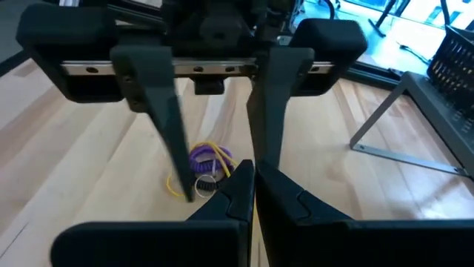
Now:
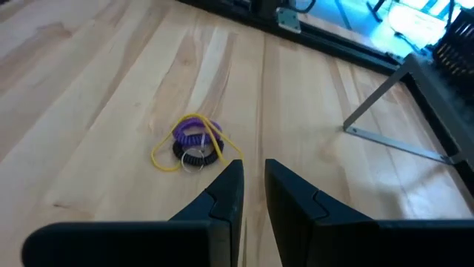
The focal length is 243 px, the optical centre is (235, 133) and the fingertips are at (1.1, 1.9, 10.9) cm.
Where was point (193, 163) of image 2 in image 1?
[206, 188]
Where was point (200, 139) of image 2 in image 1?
[211, 165]
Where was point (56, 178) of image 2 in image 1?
[82, 207]
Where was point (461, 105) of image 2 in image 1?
[460, 118]
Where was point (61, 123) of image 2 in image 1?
[85, 157]
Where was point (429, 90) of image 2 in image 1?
[426, 106]
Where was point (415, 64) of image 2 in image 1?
[411, 81]
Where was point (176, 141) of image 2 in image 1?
[189, 168]
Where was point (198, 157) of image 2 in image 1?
[210, 182]
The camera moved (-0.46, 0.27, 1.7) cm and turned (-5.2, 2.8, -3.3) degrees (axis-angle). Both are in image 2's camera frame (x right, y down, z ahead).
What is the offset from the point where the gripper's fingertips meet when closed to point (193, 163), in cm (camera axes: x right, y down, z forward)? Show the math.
Same point in image 1: (206, 188)
Lens distortion: small
Without the rotation = (206, 188) rotated by (5.2, -2.8, 3.3) degrees = (192, 163)
Disparity in x = 192 - 193 = -1 px, too small to triangulate
Estimated depth ~ 25.3 cm
Right of the camera = (x - centre x) * depth / focal length = (193 - 235) * 25.3 / 243 = -4.4 cm
Down from the camera = (y - centre y) * depth / focal length = (163 - 133) * 25.3 / 243 = 3.1 cm
Offset = (right, down, depth) - fingertips = (-4.4, 3.1, 25.3) - (1.1, 1.9, 10.9) = (-5.5, 1.2, 14.4) cm
Would closing now pinch that exact spot? no
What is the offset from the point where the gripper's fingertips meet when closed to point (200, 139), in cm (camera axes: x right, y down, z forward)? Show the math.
Same point in image 1: (211, 165)
Lens distortion: small
Without the rotation = (211, 165) rotated by (5.2, -2.8, 3.3) degrees = (198, 141)
Disparity in x = 198 - 200 = -2 px, too small to triangulate
Estimated depth ~ 25.4 cm
Right of the camera = (x - centre x) * depth / focal length = (200 - 235) * 25.4 / 243 = -3.7 cm
Down from the camera = (y - centre y) * depth / focal length = (139 - 133) * 25.4 / 243 = 0.6 cm
Offset = (right, down, depth) - fingertips = (-3.7, 0.6, 25.4) - (1.1, 1.9, 10.9) = (-4.8, -1.3, 14.5) cm
Would closing now pinch that exact spot? no
